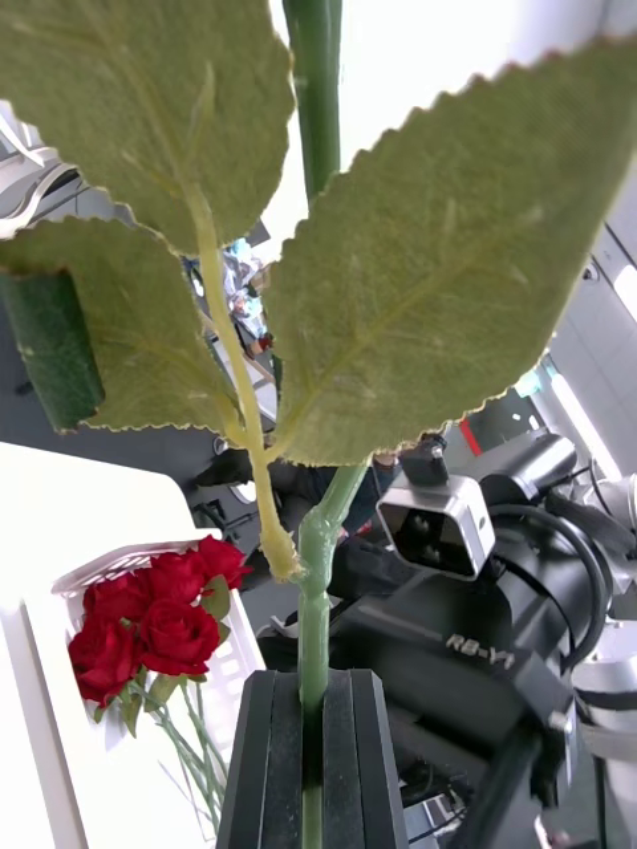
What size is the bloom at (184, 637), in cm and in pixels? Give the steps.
Real size ≈ 7.7 cm
Edge pixels: (141, 637), (218, 637)
Size in the image = 218 - 141 = 77 px
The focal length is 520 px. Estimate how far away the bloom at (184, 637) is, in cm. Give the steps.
Depth = focal length · real size / size in the image = 520 · 7.7 / 77 = 52.0 cm
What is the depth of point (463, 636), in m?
0.231
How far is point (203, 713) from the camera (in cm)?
69.7
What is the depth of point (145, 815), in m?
0.534
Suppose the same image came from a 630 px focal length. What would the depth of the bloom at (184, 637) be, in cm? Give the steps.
Depth = focal length · real size / size in the image = 630 · 7.7 / 77 = 63.0 cm
